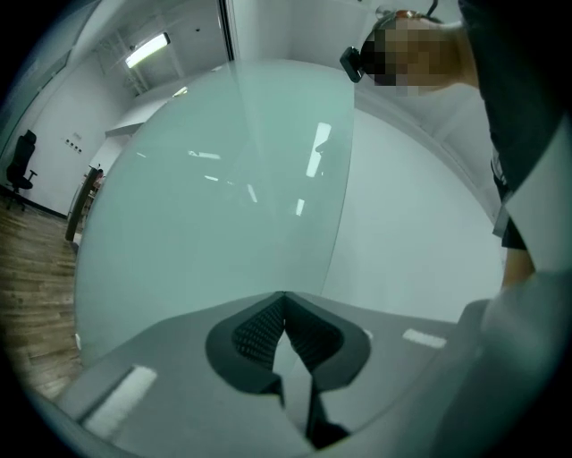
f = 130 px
Prompt: How far away does the surface at (390, 265) sit from the point where this was shot?
Response: Its depth is about 51.3 centimeters.

Prompt: Let me know the depth of the surface at (382, 180).
Response: 60.0 centimeters or so.

Prompt: How big is the depth gap between the surface at (395, 189) and the surface at (351, 286)?
Response: My estimate is 11.3 centimeters.

Prompt: Tell me the distance from the viewpoint to the surface at (358, 224).
Response: The surface at (358, 224) sits about 53.8 centimeters away.

Prompt: I need to know which of the surface at (367, 139) and the surface at (387, 260) is farther from the camera.
Response: It's the surface at (367, 139).

